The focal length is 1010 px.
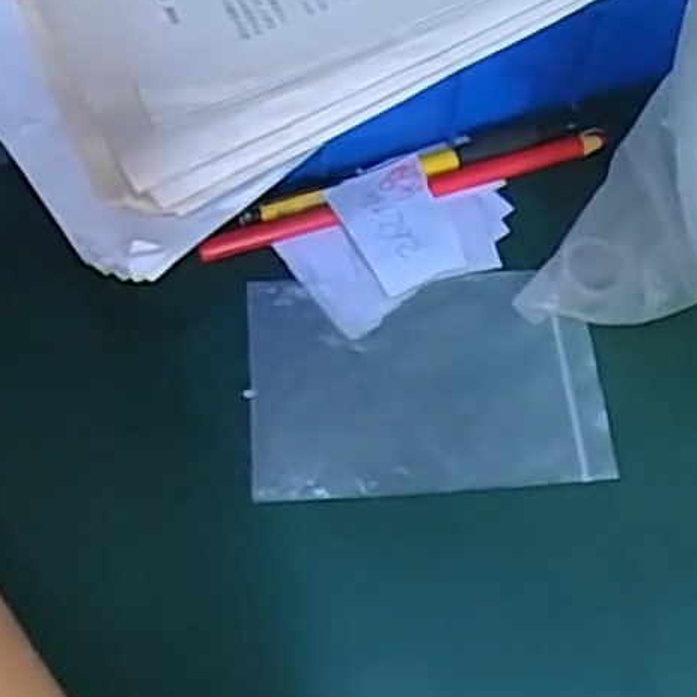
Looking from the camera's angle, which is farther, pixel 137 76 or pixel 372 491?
pixel 372 491

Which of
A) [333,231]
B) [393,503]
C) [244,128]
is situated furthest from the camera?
[333,231]

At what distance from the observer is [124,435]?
34.6cm

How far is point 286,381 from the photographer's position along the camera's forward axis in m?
0.363

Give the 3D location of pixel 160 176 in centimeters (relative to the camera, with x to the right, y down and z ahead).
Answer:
(-5.2, -4.7, 27.4)

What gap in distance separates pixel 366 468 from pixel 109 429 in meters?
0.087

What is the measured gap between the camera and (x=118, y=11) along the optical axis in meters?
0.310

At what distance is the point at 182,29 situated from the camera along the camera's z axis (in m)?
0.299

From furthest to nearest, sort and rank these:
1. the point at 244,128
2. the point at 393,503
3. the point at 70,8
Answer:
the point at 393,503 > the point at 70,8 > the point at 244,128

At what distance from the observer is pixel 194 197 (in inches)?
10.81

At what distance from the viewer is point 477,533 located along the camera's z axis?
0.347m

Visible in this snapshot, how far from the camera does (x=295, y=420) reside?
14.14 inches

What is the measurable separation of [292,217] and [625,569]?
17.1 cm

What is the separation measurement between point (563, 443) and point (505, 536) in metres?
0.038

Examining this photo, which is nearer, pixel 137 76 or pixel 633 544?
pixel 137 76

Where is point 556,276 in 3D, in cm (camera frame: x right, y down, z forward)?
(7.7, -2.7, 37.3)

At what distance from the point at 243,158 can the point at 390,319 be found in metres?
0.115

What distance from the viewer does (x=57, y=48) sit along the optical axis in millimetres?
312

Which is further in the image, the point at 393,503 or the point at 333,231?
the point at 333,231

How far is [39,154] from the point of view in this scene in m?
0.296

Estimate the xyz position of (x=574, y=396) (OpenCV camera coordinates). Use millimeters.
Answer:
(80, 16, 362)

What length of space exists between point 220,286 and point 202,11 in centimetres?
10.9

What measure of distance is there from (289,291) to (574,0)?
150 mm
